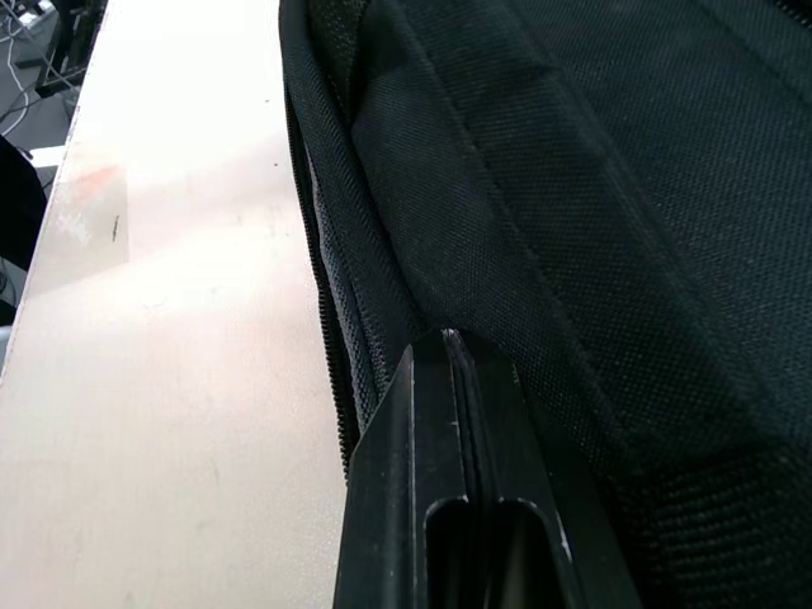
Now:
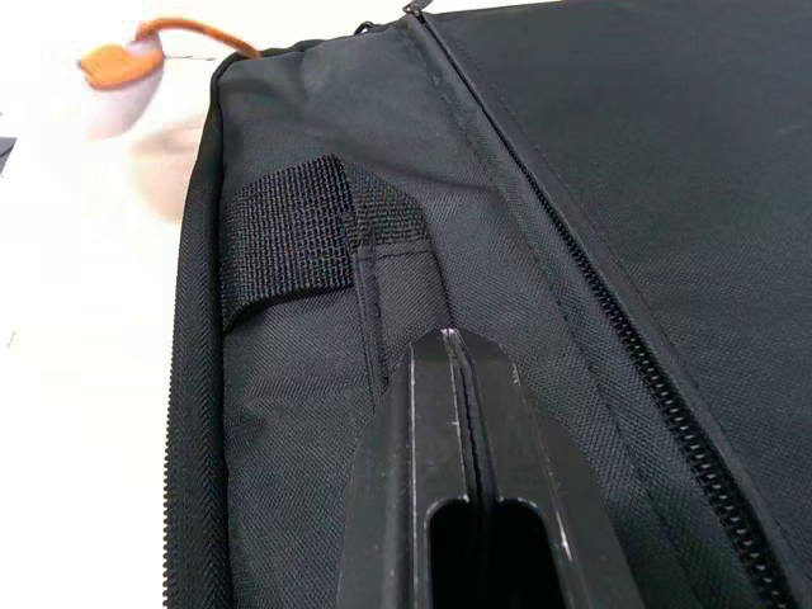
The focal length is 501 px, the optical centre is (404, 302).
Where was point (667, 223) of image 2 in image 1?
out of view
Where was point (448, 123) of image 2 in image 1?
out of view
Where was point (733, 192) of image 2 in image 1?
out of view
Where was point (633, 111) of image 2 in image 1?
out of view
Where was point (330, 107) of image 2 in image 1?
out of view
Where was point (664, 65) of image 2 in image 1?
out of view
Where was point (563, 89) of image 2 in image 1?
out of view
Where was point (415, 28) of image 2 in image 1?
out of view
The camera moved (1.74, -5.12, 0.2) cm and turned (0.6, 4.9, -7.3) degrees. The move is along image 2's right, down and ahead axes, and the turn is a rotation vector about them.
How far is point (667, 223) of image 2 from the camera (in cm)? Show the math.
Same point in image 1: out of view, so can't triangulate
Depth ≈ 12.2 cm
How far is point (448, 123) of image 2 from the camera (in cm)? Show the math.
Same point in image 1: out of view, so can't triangulate
Depth ≈ 15.3 cm
